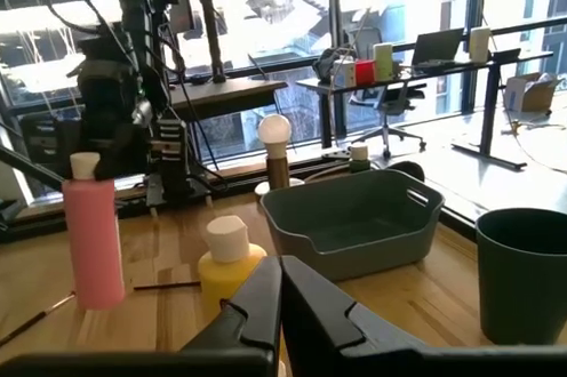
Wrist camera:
Putting the yellow bottle located at x=228, y=263 and the pink bottle located at x=88, y=194 in a lunchbox without changing their sideways order in the image, on which side does the yellow bottle located at x=228, y=263 end up: left or right?
right
Is the gripper's horizontal pixel coordinate larger or smaller than the pink bottle located at x=88, y=194's, when x is measured from the right edge of the camera image?
smaller
